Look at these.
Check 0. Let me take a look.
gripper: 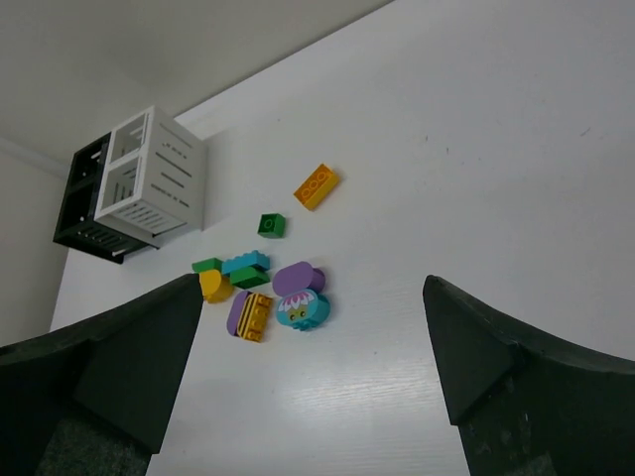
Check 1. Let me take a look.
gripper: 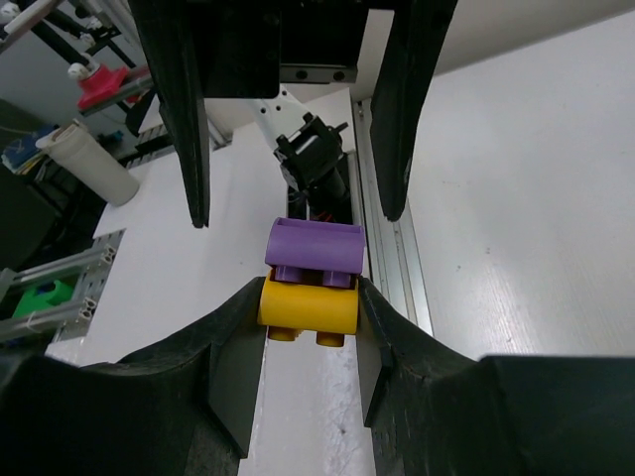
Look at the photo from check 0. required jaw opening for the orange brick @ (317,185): 3.8 centimetres.
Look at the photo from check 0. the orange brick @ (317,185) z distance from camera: 55.3 centimetres.
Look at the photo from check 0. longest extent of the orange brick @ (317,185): 6.6 centimetres.
